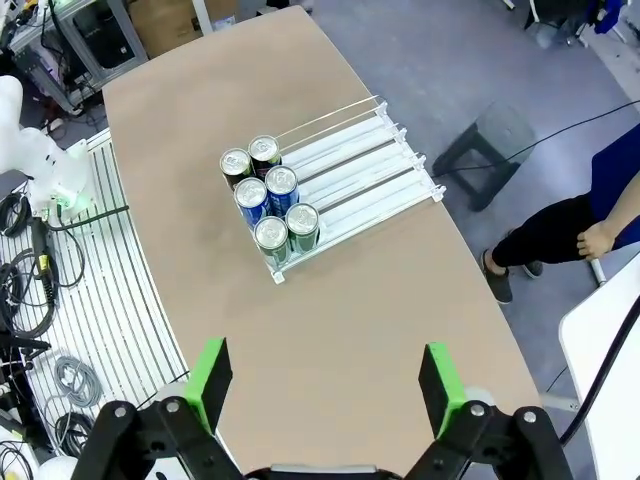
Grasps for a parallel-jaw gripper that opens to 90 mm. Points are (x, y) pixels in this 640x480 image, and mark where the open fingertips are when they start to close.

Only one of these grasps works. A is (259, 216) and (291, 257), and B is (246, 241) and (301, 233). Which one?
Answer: A

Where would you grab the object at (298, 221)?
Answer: [[285, 211], [322, 235]]

